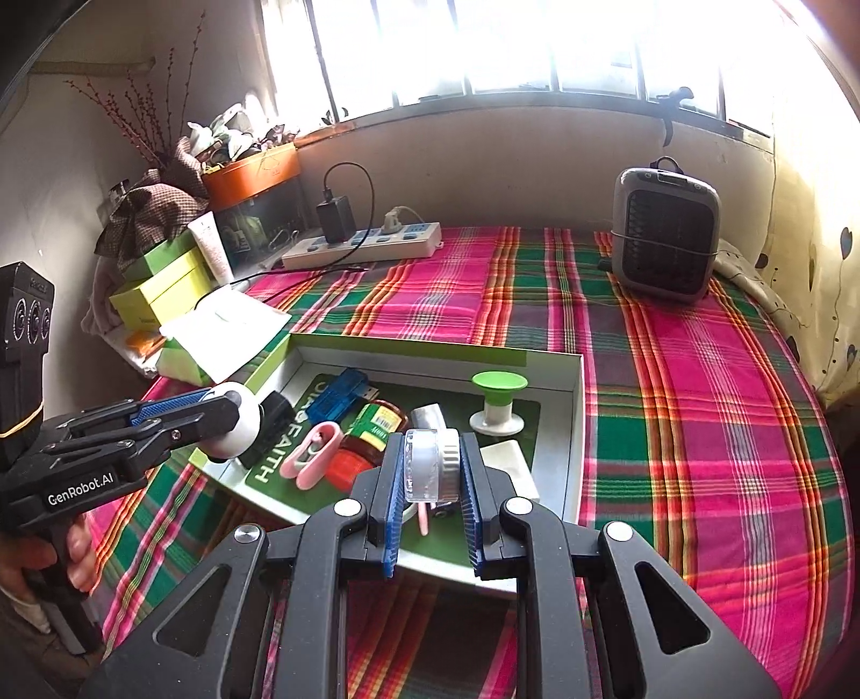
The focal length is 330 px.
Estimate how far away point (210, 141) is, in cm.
47.1
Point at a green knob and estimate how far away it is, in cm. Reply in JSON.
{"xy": [500, 386], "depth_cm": 18.5}
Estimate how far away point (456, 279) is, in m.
0.38
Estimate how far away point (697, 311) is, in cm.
26.7
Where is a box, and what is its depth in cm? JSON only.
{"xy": [148, 312], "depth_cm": 43.4}
